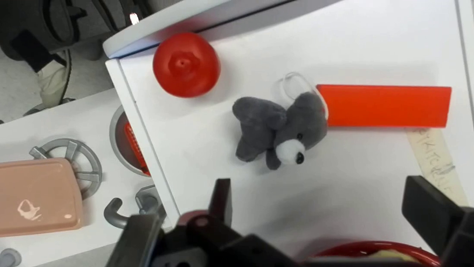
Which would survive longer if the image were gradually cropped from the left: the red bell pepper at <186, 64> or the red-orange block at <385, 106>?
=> The red-orange block
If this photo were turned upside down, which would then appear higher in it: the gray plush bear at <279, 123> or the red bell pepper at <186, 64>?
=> The gray plush bear
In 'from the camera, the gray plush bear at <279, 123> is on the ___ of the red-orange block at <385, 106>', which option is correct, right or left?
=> Left
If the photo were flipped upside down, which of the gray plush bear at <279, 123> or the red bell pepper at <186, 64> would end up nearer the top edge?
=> The gray plush bear
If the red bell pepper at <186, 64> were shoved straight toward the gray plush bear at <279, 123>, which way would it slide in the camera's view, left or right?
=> Right
